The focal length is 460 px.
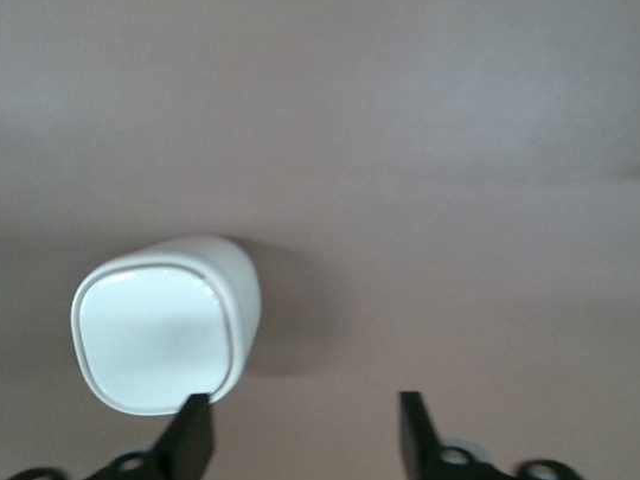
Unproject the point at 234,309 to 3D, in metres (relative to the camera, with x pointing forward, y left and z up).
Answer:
(0.350, 0.065, -0.053)

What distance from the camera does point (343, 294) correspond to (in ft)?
1.55

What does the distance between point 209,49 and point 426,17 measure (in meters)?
0.21

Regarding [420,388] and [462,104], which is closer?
[462,104]

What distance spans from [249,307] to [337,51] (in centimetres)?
25.0

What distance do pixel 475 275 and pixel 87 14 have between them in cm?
45.2

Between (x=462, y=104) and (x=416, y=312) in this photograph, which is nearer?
(x=462, y=104)

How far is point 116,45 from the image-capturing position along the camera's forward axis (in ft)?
1.43

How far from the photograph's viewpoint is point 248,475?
51.3 centimetres

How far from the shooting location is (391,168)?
447 mm

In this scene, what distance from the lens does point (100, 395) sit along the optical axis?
0.35 metres

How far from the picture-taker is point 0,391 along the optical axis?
0.51 metres

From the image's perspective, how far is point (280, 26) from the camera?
42.8 centimetres

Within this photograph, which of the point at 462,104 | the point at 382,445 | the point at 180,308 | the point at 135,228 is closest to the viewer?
the point at 180,308

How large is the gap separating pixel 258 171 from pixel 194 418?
344 mm

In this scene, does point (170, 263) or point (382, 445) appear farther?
point (382, 445)

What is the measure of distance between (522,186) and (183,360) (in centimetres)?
35.1

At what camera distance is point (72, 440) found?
0.51m

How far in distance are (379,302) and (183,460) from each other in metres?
0.37

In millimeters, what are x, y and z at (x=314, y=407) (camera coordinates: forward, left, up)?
(496, 6, -182)

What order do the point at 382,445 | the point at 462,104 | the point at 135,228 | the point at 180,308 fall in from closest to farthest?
the point at 180,308
the point at 462,104
the point at 135,228
the point at 382,445

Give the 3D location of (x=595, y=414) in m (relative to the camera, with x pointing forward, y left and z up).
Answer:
(0.486, -0.304, -0.192)

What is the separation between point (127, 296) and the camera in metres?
0.34
